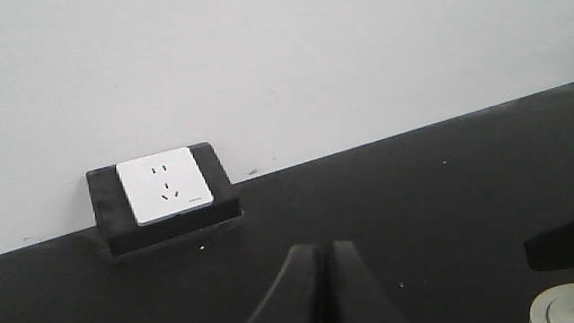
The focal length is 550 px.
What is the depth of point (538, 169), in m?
0.699
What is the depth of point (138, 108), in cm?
64.4
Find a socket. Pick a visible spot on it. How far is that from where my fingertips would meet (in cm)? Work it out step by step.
Where the fingertips would meet: at (321, 282), depth ≈ 12.0 cm
Socket: at (165, 183), depth ≈ 62.8 cm
Ahead = object depth − fingertip depth = 62.8 − 12.0 = 50.8 cm
Right of the fingertips ≈ -17.7 cm
Down from the fingertips ≈ 1.4 cm
Total distance = √(ahead² + right² + down²) = √(50.8² + (-17.7)² + 1.4²) = 53.8 cm
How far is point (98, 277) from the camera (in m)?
0.552
